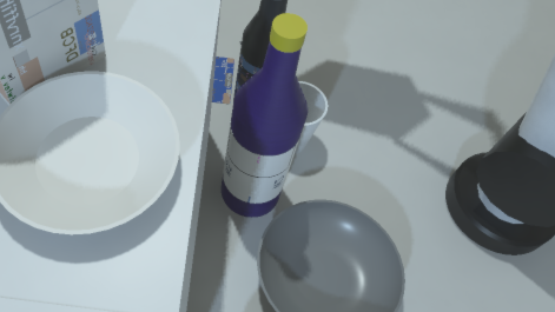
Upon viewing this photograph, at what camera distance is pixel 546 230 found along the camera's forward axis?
72.7cm

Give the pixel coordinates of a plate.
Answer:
(83,152)

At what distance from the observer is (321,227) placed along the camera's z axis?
705mm

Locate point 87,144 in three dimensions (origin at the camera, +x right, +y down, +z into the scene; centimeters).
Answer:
(-14.6, -0.9, 41.9)

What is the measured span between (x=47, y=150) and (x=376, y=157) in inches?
19.13

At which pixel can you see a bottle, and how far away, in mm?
(266, 124), 545 mm

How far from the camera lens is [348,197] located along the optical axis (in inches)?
29.45

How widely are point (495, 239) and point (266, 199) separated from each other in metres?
0.275

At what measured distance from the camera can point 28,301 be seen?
35.6 cm

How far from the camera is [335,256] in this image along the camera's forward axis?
69.8cm

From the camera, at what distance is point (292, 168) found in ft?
2.483

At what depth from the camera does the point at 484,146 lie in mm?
824

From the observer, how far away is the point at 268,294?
621mm

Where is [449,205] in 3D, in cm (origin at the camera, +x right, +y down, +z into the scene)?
(21.5, 6.2, 75.3)

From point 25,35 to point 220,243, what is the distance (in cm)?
37.7
